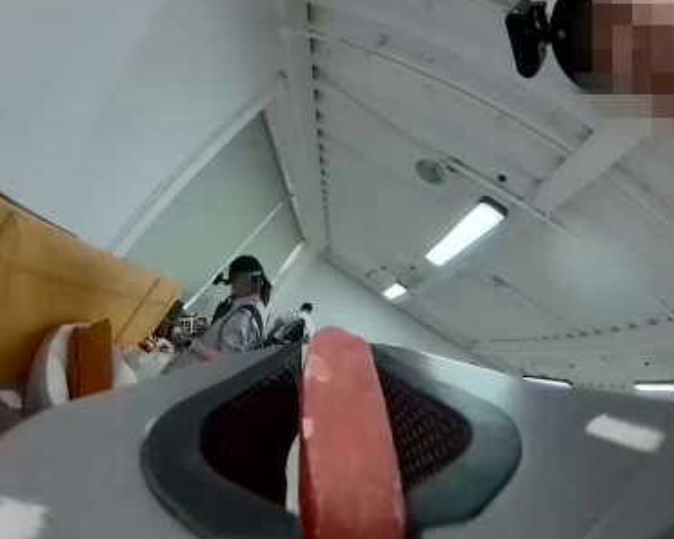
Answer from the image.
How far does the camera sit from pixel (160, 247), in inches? 79.8
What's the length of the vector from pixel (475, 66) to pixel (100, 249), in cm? 227.7
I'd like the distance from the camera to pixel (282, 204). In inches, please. 135.1
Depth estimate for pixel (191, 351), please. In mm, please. 1192
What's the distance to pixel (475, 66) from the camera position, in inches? 42.3
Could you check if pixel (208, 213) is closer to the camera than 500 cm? yes
